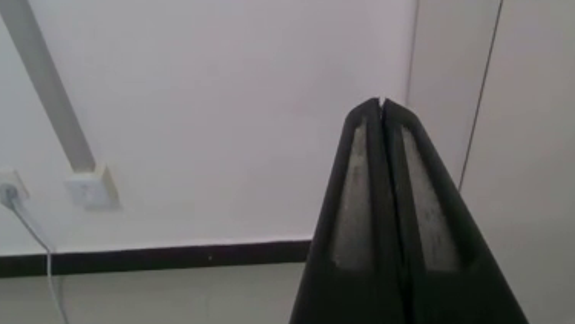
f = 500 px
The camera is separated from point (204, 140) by 90.1 cm.
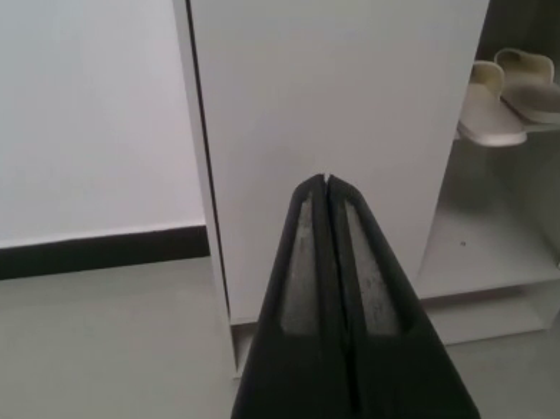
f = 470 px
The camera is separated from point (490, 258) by 69.0 cm.
